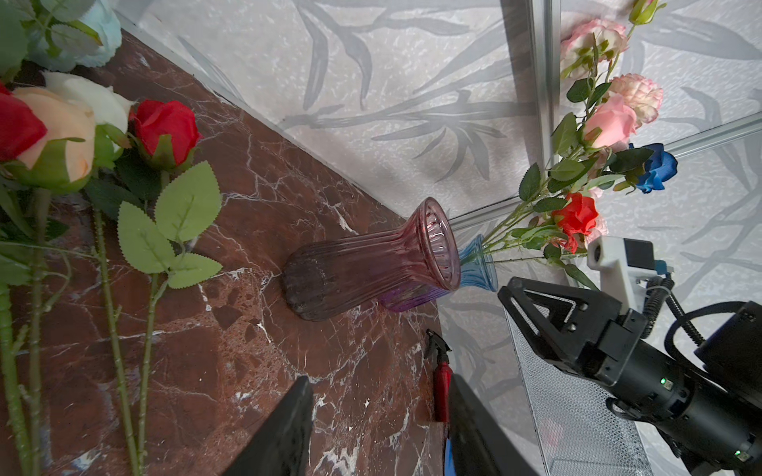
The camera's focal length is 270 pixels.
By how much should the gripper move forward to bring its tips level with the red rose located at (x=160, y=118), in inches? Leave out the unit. 7.9
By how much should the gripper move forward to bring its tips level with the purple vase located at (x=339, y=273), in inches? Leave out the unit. 7.9
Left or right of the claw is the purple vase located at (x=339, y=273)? left
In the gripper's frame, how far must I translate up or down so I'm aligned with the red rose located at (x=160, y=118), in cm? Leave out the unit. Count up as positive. 7.0
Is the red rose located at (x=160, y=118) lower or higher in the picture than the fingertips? higher
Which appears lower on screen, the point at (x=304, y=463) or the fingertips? the point at (x=304, y=463)
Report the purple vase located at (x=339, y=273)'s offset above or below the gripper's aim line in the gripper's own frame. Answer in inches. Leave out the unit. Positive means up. -3.5
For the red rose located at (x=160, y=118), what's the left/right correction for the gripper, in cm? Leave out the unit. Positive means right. -19.5
